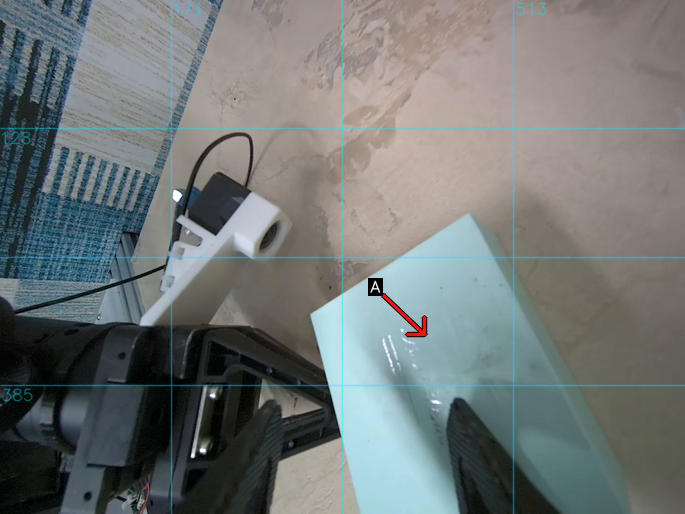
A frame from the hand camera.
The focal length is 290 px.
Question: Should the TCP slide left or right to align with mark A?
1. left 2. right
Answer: 2

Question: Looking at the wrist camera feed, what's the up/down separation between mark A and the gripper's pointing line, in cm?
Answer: Up by 1.1 cm.

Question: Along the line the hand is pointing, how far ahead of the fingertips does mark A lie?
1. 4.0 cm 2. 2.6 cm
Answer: 2

